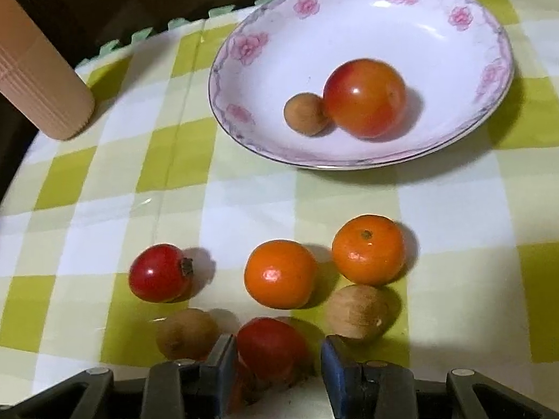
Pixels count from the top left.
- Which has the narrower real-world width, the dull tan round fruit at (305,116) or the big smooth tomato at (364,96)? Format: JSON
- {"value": "dull tan round fruit"}
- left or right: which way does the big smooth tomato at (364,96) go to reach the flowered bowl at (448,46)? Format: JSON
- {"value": "right"}
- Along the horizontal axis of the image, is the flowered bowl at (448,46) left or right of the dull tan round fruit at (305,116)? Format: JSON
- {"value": "right"}
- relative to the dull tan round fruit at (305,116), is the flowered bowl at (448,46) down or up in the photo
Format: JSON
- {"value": "up"}
